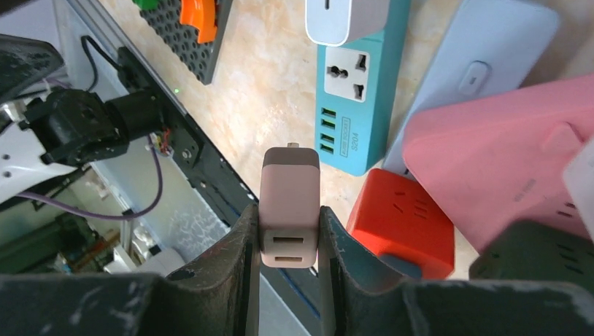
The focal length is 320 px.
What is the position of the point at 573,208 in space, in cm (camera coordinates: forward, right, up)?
(15.4, 13.9, -2.0)

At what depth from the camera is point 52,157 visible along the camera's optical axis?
360 mm

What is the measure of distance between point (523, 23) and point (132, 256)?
114.9cm

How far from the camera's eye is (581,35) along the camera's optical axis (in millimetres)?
152

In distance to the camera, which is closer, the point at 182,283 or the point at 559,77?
the point at 182,283

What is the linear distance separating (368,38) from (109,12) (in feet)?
1.44

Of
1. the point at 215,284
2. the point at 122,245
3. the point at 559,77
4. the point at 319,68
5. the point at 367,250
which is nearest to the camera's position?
the point at 215,284

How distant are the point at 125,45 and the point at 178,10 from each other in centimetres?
18.9

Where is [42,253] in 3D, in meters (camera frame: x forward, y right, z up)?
(4.892, -3.940, -1.324)

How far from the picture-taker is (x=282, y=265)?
137 millimetres

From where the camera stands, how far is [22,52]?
0.15 metres

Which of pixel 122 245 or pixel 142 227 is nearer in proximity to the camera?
pixel 142 227

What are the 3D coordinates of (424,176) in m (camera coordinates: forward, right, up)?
(0.173, 0.071, -0.005)

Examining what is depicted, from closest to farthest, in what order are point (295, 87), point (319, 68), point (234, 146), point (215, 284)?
point (215, 284)
point (319, 68)
point (295, 87)
point (234, 146)

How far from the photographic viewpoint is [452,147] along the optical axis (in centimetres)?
15.7

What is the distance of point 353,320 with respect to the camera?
0.183 ft

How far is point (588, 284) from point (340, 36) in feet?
0.53

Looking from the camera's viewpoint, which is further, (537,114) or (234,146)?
(234,146)

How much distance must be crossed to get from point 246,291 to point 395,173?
160mm

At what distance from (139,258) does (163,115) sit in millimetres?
725

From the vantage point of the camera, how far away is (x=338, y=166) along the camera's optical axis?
25.5cm

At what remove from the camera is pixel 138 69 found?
45.4 cm

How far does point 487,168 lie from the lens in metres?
0.16
